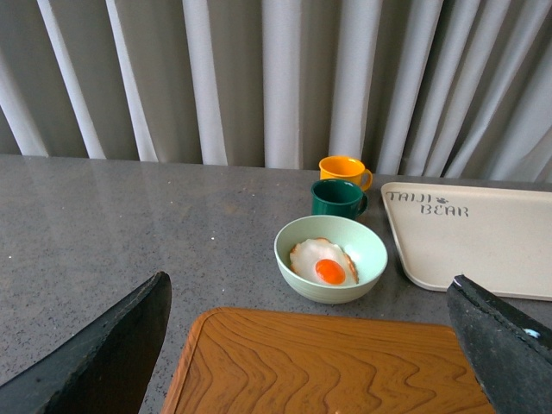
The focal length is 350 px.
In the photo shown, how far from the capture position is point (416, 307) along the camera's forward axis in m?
0.391

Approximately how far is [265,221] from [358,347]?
0.253 meters

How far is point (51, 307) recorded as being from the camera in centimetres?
38.4

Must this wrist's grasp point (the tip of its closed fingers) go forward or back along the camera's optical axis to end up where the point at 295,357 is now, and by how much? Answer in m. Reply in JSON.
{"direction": "forward", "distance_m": 0.220}

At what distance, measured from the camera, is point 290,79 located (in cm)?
58.1

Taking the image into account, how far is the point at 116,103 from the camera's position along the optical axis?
2.215ft

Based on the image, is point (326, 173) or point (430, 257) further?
point (326, 173)

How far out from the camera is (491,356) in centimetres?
8.2

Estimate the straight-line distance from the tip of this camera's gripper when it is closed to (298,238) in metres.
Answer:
0.339

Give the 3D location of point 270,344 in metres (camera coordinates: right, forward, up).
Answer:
(-0.005, 0.333, -0.129)

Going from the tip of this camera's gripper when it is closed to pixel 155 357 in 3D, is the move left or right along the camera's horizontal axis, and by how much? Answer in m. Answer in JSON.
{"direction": "left", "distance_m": 0.041}

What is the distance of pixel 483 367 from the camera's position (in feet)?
0.277

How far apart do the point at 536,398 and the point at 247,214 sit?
49.4cm

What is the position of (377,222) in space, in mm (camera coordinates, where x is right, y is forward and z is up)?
(159, 537, -17)

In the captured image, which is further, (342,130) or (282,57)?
(342,130)

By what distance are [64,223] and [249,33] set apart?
431 mm

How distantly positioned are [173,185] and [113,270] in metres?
0.236

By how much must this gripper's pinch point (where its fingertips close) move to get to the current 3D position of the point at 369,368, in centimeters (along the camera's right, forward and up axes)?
(7.7, 21.1, -12.2)

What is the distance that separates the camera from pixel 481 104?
60.6cm

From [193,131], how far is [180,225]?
0.262m

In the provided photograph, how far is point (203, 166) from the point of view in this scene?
0.705 meters

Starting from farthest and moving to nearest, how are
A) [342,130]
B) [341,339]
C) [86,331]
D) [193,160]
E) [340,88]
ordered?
1. [193,160]
2. [342,130]
3. [340,88]
4. [341,339]
5. [86,331]

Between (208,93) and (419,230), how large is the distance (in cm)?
42.2

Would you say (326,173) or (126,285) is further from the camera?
(326,173)

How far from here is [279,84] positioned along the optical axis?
59.1 cm

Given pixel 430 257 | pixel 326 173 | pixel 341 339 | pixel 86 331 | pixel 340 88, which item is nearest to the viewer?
pixel 86 331

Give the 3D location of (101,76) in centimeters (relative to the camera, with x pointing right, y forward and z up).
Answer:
(-32.5, 63.7, 25.3)
